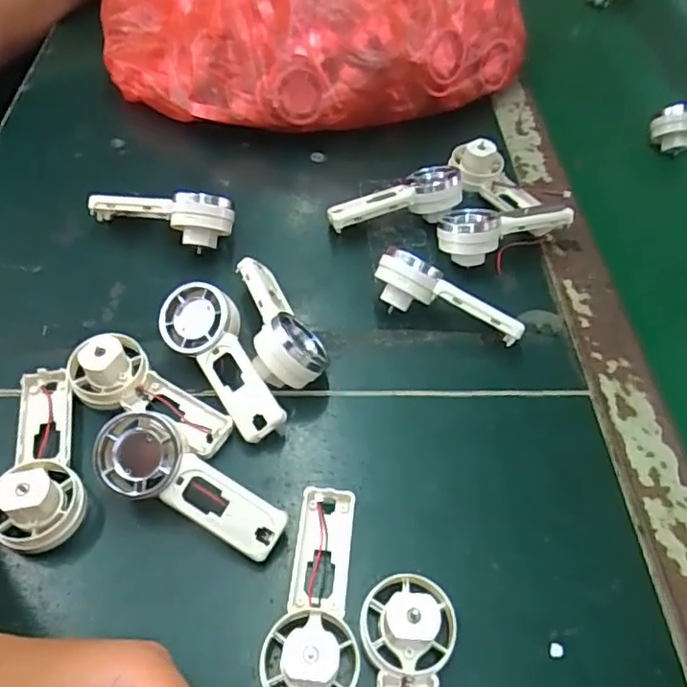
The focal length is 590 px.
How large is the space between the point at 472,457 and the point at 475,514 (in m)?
0.03

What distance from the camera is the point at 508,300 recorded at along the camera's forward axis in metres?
0.37

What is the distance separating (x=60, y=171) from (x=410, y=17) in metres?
0.28

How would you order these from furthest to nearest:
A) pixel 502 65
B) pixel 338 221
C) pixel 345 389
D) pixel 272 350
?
pixel 502 65 > pixel 338 221 > pixel 345 389 > pixel 272 350

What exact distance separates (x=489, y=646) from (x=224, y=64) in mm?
408

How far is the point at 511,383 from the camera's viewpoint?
1.105 feet

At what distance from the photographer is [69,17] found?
0.54 metres

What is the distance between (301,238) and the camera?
0.41 m

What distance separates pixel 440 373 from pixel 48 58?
0.46 m

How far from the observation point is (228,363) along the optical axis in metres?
0.31

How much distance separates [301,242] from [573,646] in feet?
0.93

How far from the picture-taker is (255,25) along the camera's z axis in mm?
436

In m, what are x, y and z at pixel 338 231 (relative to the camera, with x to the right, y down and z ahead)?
(-0.004, -0.076, 0.399)

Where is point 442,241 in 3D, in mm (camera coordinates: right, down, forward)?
(63, -65, 374)

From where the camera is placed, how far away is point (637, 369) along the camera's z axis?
348mm

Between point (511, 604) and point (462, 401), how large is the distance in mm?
107

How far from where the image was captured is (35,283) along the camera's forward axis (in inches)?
14.28

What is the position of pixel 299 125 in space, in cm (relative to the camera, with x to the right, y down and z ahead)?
(-3.3, -16.5, 44.4)

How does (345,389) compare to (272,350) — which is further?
(345,389)

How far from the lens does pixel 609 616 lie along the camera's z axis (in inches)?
10.45

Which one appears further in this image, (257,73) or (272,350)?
(257,73)

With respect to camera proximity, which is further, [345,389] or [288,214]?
[288,214]

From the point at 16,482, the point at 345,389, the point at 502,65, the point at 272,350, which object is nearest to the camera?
the point at 16,482
